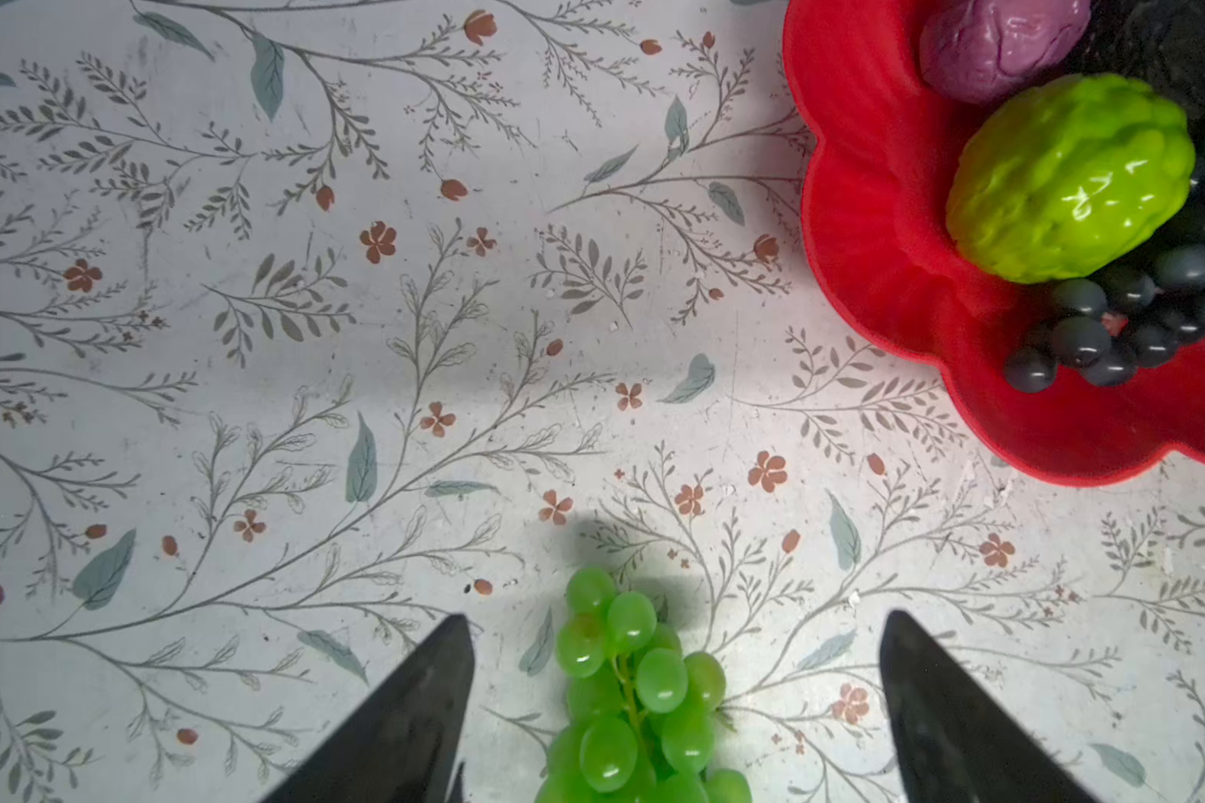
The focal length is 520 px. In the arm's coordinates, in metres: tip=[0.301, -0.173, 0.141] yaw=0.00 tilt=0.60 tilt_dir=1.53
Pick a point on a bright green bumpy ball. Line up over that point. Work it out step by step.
Bright green bumpy ball: pixel (1077, 165)
Where the gripper would land: (659, 518)
Gap right in the image ≈ 0.136 m
Gap up in the image ≈ 0.116 m
Image right, in the arm's axes = (cos(yaw), sin(yaw)) = (cos(0.00), sin(0.00)) = (1.000, 0.000)
Image up, in the arm's axes = (-sin(yaw), cos(yaw)) = (0.000, 1.000)
Move = gap right × image right + gap up × image up = 0.136 × (1.000, 0.000) + 0.116 × (0.000, 1.000) = (0.136, 0.116) m
New position = tip + move = (0.301, -0.173) + (0.136, 0.116) = (0.437, -0.057) m
Length of the move = √(0.136² + 0.116²) = 0.179 m
Lined up already (within 0.02 m)? 0.179 ≥ 0.02, so no
